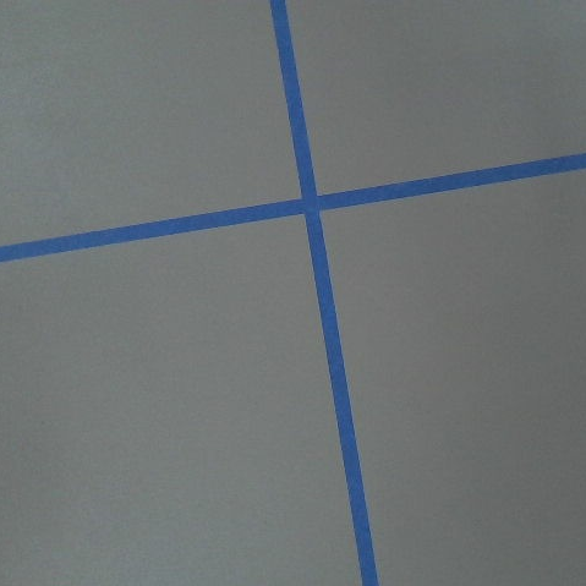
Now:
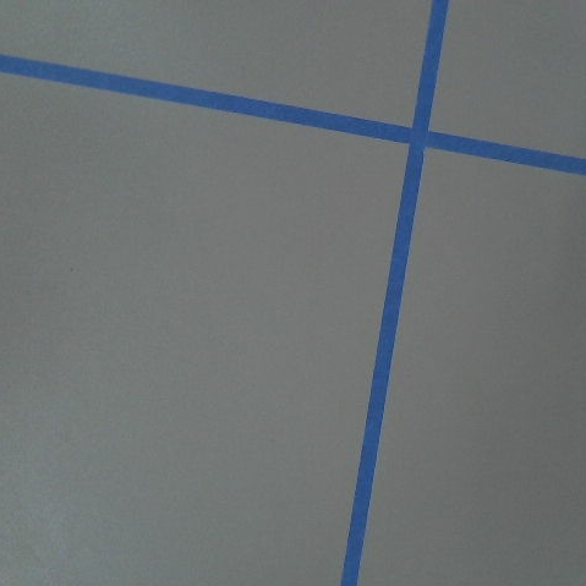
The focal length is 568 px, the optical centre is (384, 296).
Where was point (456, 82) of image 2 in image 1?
[328, 144]
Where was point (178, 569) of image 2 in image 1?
out of view
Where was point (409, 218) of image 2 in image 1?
[325, 279]
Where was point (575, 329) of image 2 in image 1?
[515, 330]
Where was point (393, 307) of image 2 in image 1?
[337, 365]
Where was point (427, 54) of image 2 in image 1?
[294, 129]
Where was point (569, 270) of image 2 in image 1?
[490, 278]
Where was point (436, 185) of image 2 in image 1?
[340, 241]
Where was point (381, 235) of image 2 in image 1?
[305, 303]
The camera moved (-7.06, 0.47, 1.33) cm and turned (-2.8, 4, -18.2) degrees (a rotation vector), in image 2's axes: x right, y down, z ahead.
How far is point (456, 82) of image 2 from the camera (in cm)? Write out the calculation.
Same point in image 1: (328, 144)
Lens distortion: small
Corrected for the turn = (328, 144) rotated by (2.8, -4, 18.2) degrees = (343, 97)
Disparity in x = 343 − 456 = -113 px
Pixels from centre = 343 − 384 = -41 px
Depth = (focal length × move right − pixels from centre × move ahead) / disparity = (568 × (-7.06) − (-41) × 1.33) / (-113) = (-4010.08 − (-54.53)) / (-113) = -3955.55 / (-113) = 35.0 cm
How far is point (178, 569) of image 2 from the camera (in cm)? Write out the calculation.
Same point in image 1: out of view, so can't triangulate
Estimated depth ≈ 35.0 cm
